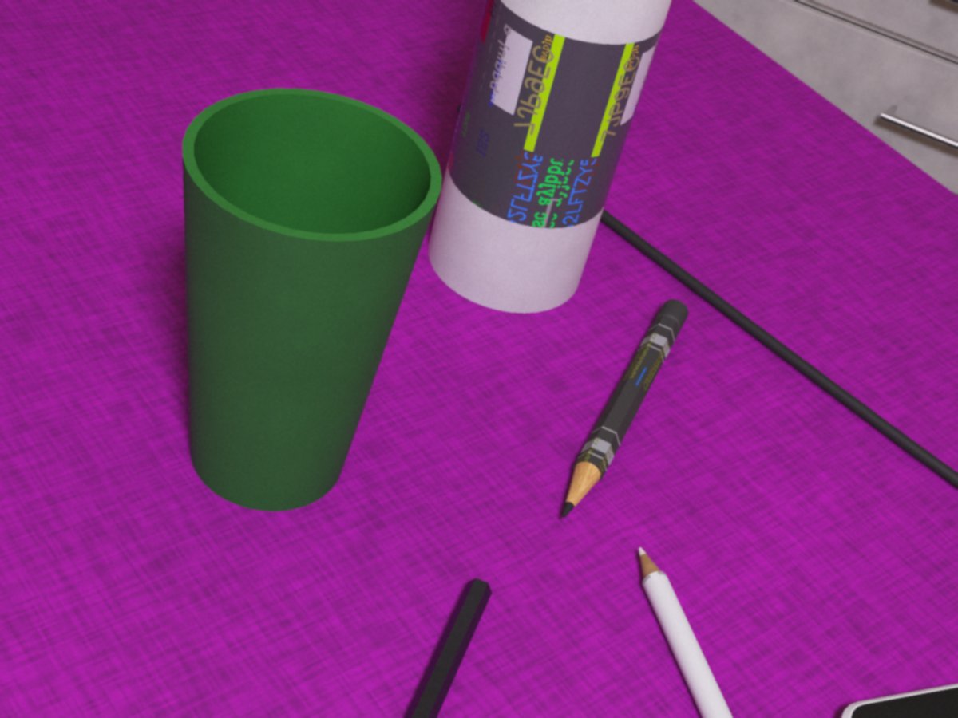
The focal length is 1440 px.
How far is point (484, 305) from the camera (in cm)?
53.5
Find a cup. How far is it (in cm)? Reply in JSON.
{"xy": [293, 290], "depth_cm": 37.1}
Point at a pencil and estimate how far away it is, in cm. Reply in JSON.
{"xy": [625, 402], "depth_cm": 49.7}
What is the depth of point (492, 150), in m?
0.496
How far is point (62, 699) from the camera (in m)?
0.378
